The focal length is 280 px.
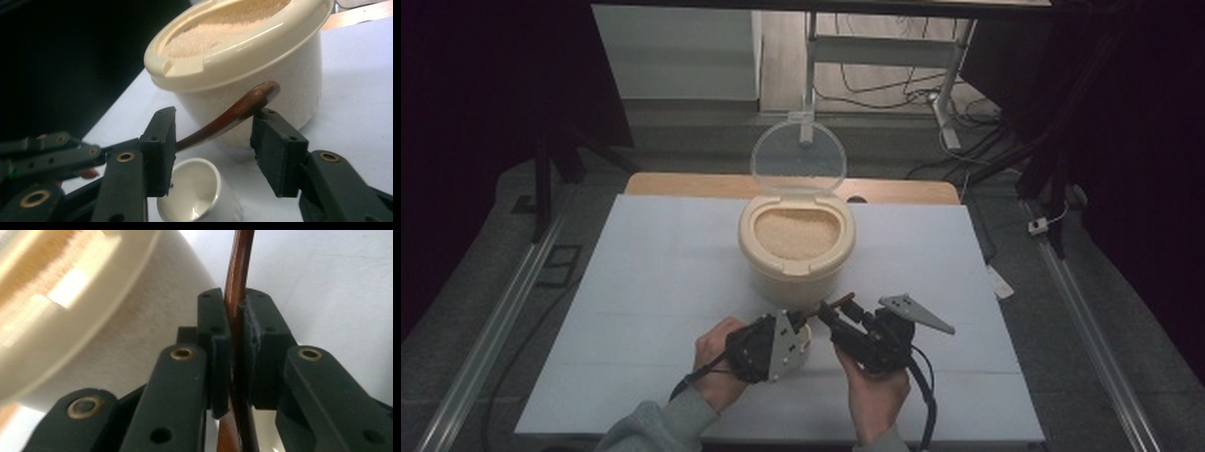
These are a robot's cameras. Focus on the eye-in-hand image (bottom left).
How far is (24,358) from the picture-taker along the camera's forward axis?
0.127 m

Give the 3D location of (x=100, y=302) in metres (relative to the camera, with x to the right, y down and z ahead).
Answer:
(-0.044, -0.018, 0.130)

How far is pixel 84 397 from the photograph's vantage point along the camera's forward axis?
69 millimetres

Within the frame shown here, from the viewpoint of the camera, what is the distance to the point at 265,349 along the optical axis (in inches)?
3.32

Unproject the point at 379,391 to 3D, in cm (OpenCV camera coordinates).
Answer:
(11.4, 3.2, 16.9)

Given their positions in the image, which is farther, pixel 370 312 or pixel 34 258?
pixel 34 258

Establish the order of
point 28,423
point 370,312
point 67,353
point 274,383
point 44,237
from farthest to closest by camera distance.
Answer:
point 28,423, point 44,237, point 370,312, point 67,353, point 274,383

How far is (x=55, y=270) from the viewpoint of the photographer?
0.237 metres

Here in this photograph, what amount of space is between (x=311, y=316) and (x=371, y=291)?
46mm

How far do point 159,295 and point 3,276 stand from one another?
142 millimetres

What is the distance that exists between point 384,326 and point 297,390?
0.156 metres

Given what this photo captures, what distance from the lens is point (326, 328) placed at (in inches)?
8.25

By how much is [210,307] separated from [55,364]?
8.0 cm

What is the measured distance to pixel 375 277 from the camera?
20.7 cm

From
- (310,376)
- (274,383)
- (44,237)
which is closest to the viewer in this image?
(310,376)

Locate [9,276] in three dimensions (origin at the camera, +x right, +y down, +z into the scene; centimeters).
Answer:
(-14.6, -5.1, 22.5)

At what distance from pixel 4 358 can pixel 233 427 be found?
104 mm

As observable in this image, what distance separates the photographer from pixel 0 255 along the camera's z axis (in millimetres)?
235

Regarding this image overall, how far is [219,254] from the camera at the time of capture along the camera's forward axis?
1.077 ft

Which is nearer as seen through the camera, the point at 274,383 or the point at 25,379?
the point at 274,383

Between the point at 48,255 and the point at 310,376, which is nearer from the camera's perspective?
the point at 310,376

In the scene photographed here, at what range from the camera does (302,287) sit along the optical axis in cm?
24.0

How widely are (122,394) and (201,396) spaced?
126 millimetres
